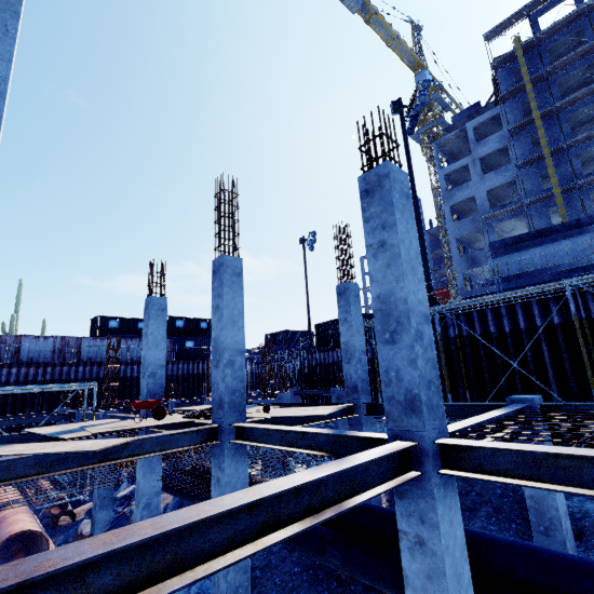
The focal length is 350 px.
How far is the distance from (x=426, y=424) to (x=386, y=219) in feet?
9.76

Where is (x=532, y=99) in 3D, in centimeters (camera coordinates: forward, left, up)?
(3150, -2218, 1850)

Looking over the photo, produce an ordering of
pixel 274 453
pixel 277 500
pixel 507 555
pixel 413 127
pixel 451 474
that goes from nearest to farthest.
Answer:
pixel 277 500 → pixel 451 474 → pixel 507 555 → pixel 274 453 → pixel 413 127

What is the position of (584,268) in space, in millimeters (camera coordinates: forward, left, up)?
(13454, -11511, 1146)

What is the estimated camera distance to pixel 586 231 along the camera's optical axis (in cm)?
1398

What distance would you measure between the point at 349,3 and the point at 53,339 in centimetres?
5233

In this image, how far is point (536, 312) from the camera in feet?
38.1

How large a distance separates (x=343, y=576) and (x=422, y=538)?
629 cm

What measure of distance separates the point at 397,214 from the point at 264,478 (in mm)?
9255

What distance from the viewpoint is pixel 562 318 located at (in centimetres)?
1112

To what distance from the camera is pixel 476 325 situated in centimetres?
1300

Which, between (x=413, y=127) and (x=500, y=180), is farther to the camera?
(x=500, y=180)

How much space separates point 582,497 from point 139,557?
1297 cm

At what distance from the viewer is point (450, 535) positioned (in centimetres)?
431

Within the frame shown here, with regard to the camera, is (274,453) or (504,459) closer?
(504,459)

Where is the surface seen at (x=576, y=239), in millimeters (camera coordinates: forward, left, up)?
(13613, -11305, 2339)

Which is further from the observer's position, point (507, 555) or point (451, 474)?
point (507, 555)

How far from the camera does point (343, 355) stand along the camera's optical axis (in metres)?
12.0

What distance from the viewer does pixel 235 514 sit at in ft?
9.28

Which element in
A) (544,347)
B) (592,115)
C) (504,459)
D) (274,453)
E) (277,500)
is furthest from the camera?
(592,115)

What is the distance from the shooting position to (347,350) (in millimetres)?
11930

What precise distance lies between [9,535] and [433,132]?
209 feet

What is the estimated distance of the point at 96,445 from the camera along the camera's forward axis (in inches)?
244
